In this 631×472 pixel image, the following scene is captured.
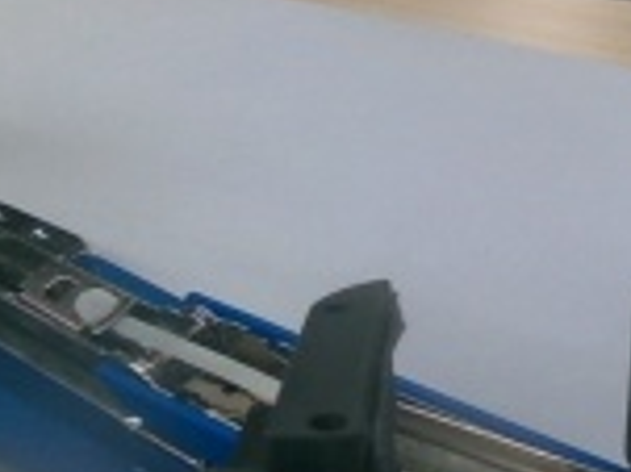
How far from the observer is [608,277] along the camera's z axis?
0.694ft

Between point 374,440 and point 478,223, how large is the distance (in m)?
0.17

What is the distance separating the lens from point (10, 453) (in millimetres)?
183

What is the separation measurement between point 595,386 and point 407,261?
61 millimetres

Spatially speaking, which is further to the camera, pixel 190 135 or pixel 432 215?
pixel 190 135

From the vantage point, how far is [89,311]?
0.18 metres

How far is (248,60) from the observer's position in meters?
0.34

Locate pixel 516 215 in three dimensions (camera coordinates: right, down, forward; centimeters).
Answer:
(5.3, -0.5, 23.7)

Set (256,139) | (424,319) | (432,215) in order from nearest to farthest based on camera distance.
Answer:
(424,319), (432,215), (256,139)

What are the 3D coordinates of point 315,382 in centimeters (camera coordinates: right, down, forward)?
(0.0, 1.3, 8.3)

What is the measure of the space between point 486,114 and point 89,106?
0.13 metres

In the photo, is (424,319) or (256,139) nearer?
(424,319)

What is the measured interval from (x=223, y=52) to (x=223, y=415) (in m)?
0.21

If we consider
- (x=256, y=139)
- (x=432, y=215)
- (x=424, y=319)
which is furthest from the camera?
(x=256, y=139)

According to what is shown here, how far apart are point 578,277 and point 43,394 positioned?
121mm

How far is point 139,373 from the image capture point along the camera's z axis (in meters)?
0.16

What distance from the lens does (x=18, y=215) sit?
238 millimetres

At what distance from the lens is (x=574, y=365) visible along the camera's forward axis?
0.625 feet

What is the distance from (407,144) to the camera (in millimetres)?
273

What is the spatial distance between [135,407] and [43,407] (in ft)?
0.10

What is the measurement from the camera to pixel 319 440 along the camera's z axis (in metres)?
0.07

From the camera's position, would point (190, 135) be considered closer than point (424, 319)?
No

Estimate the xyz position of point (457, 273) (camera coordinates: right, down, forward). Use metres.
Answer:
(0.035, 0.009, 0.221)
